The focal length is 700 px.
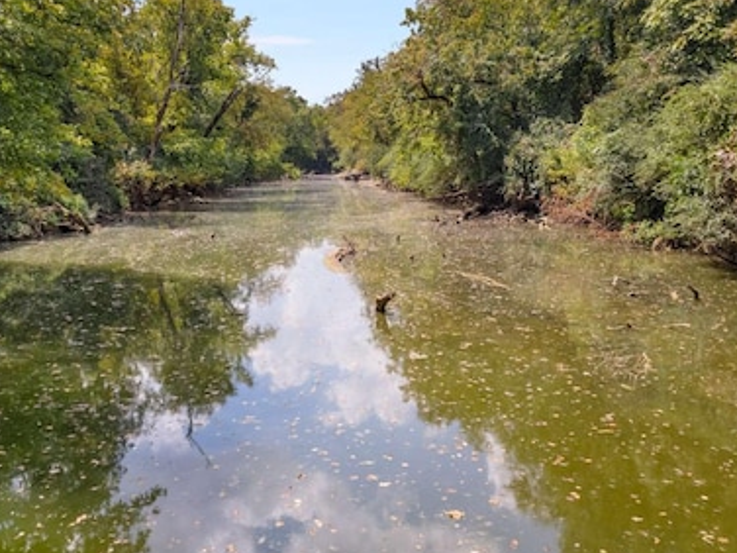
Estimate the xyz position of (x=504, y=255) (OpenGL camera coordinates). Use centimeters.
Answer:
(423, 67, -2207)

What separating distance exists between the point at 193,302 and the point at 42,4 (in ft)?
29.0

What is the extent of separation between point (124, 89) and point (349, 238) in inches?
814

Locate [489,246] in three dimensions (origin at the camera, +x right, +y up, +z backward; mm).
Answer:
(4141, 1081, -24390)

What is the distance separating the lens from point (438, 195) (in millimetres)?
47402

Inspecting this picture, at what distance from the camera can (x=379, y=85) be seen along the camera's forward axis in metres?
48.2

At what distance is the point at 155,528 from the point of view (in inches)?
244

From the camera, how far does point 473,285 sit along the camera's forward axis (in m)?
17.0

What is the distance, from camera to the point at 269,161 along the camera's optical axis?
76.8 m

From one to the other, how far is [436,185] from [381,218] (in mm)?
11837

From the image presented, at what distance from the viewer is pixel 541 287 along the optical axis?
1677cm

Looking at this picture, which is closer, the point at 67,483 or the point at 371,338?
the point at 67,483

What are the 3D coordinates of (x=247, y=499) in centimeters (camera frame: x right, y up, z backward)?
(-114, -209, -677)

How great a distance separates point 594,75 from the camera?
32749 mm

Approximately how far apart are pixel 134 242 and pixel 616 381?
20.2m

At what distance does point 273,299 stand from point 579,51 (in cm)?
2239

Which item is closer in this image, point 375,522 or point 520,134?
point 375,522

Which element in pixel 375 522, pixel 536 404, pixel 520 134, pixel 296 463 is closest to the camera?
pixel 375 522

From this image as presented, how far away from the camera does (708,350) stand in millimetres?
11554

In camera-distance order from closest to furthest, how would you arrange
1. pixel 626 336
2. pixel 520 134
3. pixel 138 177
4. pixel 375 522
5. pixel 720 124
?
pixel 375 522
pixel 626 336
pixel 720 124
pixel 520 134
pixel 138 177

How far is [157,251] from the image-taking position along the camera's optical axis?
23.3 m

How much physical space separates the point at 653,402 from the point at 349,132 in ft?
225

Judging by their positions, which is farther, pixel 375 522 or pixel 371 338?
pixel 371 338
